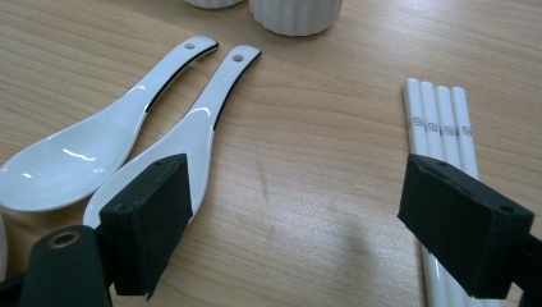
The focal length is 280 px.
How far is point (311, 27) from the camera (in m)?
0.173
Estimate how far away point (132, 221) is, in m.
0.063
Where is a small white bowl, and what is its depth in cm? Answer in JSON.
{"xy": [292, 17], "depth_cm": 16.5}
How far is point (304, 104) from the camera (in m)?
0.158
